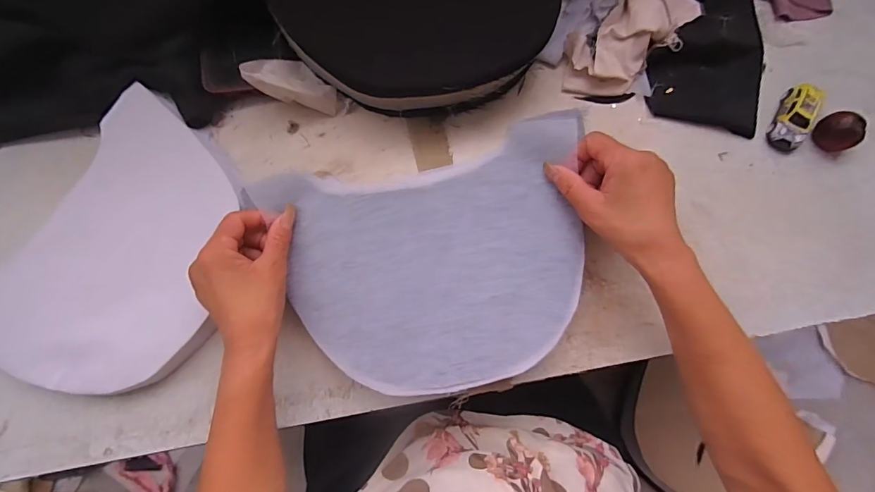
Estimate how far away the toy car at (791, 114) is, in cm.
40.9
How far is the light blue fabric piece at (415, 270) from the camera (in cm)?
35.9
